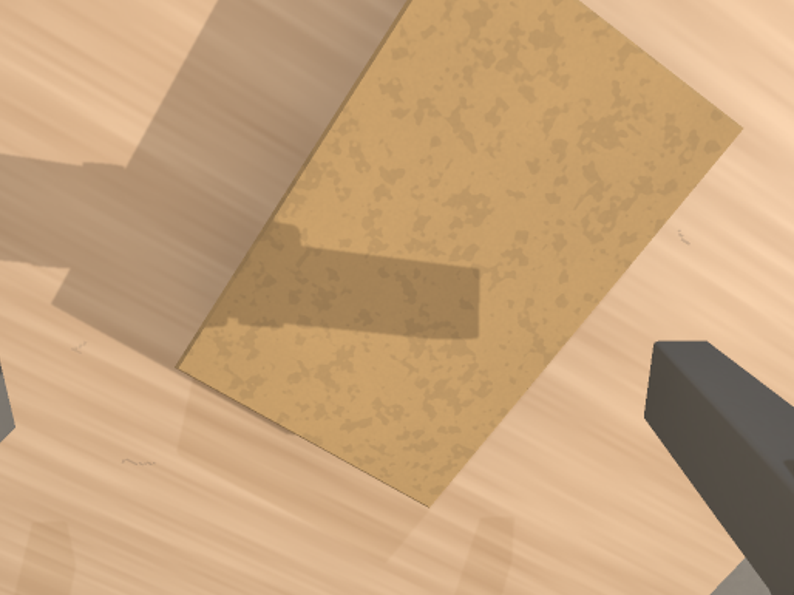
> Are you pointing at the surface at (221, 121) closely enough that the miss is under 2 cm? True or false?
False.
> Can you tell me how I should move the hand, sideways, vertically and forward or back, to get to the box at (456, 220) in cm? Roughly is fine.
Right: 2 cm, up: 2 cm and forward: 2 cm.
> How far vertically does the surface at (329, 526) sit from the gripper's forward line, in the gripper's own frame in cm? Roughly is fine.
Down: 7 cm.
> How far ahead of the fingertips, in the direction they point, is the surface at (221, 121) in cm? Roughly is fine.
4 cm.
